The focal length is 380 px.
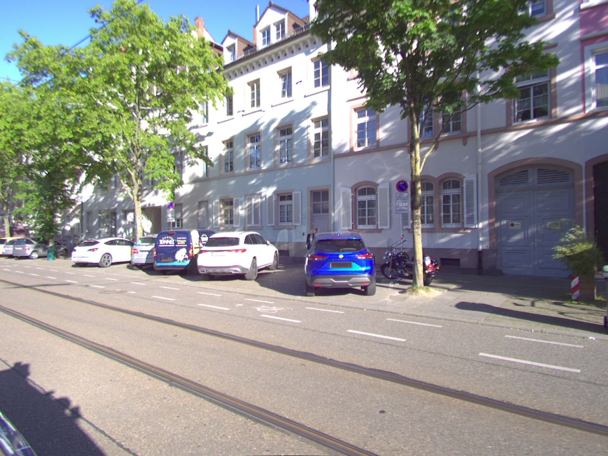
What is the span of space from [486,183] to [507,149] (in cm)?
122

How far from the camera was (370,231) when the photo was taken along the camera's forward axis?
16.0 meters

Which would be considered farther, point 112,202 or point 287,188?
point 112,202

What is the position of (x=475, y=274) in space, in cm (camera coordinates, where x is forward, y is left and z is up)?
(1327, -591, -157)

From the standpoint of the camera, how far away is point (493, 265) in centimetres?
1294

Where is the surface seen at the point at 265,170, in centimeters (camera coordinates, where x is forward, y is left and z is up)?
(1955, 199, 287)

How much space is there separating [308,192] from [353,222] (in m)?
2.76

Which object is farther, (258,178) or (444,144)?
(258,178)

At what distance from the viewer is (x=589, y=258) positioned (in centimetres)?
847

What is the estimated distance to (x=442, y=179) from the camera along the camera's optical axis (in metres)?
14.0

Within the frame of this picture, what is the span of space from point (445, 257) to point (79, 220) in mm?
32704

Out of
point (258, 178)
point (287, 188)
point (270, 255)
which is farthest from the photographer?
point (258, 178)

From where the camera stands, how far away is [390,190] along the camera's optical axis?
50.1 ft

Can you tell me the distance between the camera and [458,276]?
44.5 ft

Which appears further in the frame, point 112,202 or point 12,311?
point 112,202

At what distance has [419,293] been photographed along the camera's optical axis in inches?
380

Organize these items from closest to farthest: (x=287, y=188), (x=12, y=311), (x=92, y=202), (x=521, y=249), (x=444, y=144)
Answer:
(x=12, y=311) → (x=521, y=249) → (x=444, y=144) → (x=287, y=188) → (x=92, y=202)

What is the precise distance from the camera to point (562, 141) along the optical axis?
38.9 feet

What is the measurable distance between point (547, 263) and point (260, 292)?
29.9 ft

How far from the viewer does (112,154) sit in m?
15.6

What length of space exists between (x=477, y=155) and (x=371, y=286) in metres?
7.16

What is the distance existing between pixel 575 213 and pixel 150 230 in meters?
25.6

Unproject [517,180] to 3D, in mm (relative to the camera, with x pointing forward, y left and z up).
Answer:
(12798, -7064, 1535)
